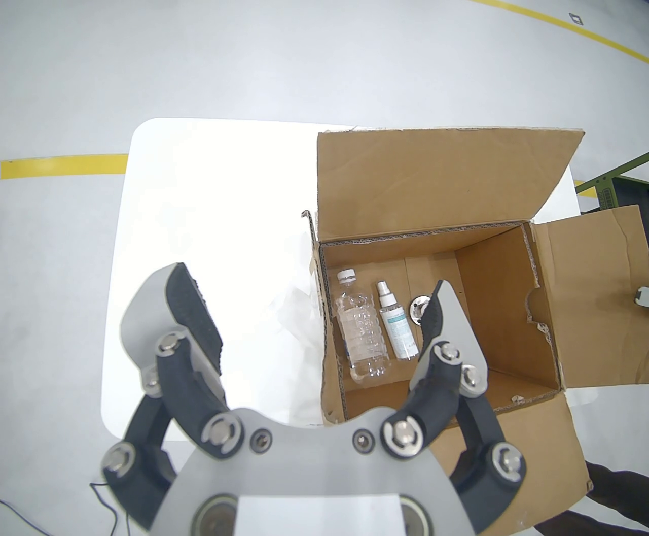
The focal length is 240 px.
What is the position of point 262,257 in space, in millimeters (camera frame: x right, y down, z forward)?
(-96, -23, 447)

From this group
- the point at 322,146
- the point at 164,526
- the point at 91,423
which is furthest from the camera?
the point at 91,423

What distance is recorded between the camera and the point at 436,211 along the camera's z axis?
29.1 centimetres

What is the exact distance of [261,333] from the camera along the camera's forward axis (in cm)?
42.5

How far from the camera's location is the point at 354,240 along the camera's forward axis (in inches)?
11.93

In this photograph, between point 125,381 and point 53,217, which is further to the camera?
point 53,217

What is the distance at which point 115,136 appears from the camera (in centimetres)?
108.5

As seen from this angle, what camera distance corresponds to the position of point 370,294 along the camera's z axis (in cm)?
44.4

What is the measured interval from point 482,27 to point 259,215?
223.8cm

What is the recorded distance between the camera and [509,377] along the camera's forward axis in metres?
0.370

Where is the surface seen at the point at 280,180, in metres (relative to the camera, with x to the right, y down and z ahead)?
(-0.069, -0.175, 0.473)

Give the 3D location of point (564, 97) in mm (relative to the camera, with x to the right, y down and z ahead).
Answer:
(1689, -1174, 1452)

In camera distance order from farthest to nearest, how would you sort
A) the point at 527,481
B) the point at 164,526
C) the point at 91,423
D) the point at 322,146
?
the point at 91,423 → the point at 527,481 → the point at 322,146 → the point at 164,526

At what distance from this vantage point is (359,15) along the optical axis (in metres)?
1.363

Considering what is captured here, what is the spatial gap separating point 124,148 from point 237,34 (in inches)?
34.39

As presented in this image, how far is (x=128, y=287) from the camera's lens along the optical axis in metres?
0.414

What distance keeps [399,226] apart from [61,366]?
136.0 cm

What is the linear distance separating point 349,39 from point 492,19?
1.173m

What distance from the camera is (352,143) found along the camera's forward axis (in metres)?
0.209

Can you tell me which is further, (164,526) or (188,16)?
(188,16)

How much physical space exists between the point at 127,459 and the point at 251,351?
0.374m

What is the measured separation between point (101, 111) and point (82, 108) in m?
0.105

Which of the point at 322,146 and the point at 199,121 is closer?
the point at 322,146
